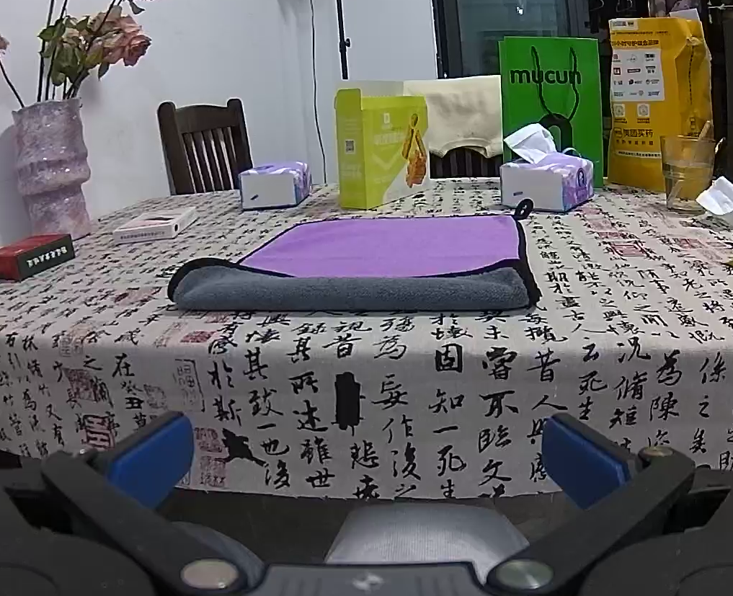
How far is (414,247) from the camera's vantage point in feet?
1.793

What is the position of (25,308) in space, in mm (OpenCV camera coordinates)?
(-356, 12, 479)

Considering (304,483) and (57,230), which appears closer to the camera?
(304,483)

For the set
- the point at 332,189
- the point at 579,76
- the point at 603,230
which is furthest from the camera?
the point at 332,189

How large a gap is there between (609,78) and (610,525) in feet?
3.200

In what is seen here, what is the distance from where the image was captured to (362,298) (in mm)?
401

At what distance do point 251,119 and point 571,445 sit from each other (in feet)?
5.958

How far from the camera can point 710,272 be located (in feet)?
1.354

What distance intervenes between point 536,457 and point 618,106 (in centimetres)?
73.4

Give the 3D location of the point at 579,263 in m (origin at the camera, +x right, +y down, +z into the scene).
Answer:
(0.199, -0.032, 0.473)

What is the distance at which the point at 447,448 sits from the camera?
13.75 inches

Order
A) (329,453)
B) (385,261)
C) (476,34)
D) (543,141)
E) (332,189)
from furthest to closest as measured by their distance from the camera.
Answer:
(476,34)
(332,189)
(543,141)
(385,261)
(329,453)

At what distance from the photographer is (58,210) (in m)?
0.773

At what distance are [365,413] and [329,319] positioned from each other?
0.080 m

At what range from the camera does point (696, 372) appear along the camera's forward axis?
0.978 ft

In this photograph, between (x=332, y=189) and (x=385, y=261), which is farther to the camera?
(x=332, y=189)

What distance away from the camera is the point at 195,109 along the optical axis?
1358 mm

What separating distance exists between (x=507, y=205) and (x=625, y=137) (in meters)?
0.319

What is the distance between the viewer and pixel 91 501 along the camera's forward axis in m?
0.068

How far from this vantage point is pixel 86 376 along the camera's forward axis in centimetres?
39.7

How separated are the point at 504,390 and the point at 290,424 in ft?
0.487

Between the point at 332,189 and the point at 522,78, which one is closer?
the point at 522,78

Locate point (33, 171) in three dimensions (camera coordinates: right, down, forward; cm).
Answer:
(-53.9, -20.2, 73.0)
